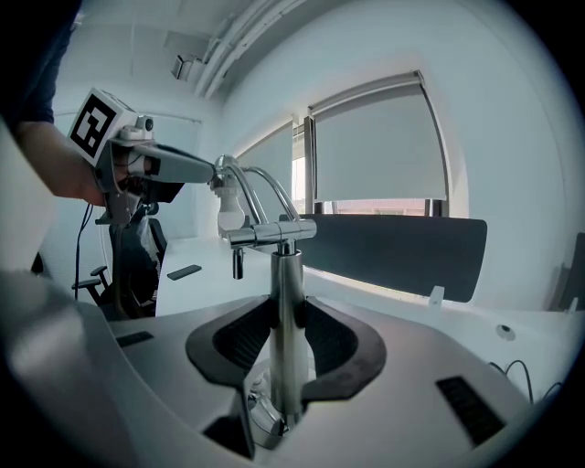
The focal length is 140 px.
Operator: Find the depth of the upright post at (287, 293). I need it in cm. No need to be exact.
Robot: Its depth is about 9 cm.
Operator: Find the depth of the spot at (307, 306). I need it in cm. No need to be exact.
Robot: Its depth is about 9 cm.
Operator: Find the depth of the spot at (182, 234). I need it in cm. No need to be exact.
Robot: Its depth is about 145 cm.
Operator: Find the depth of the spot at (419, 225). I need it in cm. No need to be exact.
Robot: Its depth is about 31 cm.
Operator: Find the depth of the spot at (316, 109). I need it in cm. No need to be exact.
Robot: Its depth is about 75 cm.
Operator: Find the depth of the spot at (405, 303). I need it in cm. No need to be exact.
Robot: Its depth is about 32 cm.
